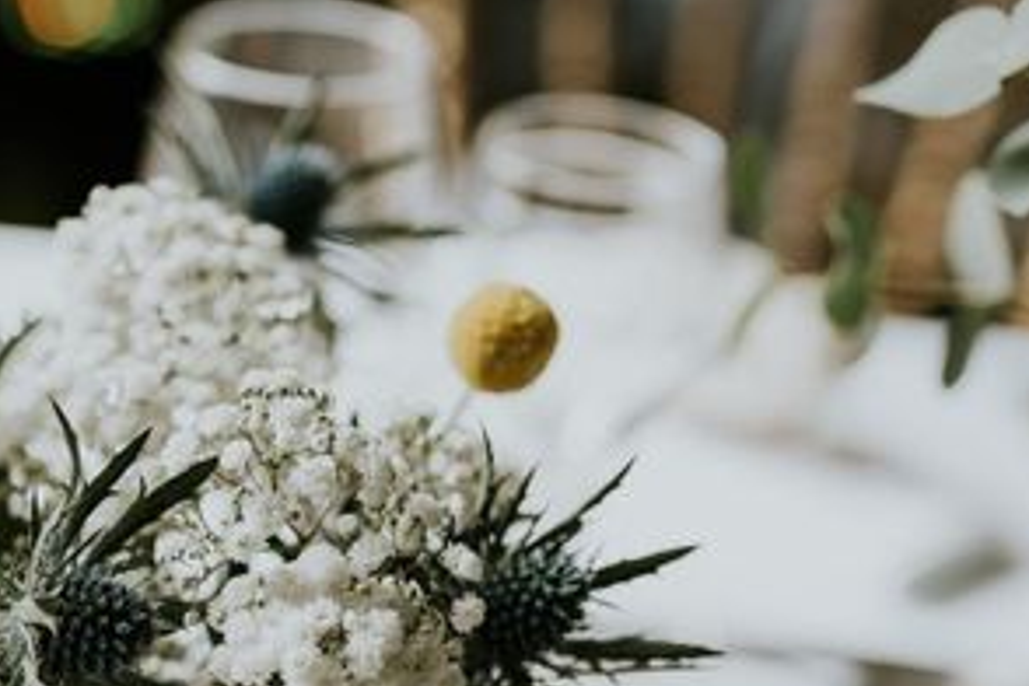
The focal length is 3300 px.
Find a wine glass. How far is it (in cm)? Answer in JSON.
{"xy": [316, 78], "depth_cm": 92.4}
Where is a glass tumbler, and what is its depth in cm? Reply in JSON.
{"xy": [607, 253], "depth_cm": 90.9}
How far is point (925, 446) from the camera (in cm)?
104.1
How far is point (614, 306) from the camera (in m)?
0.901
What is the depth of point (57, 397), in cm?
64.4
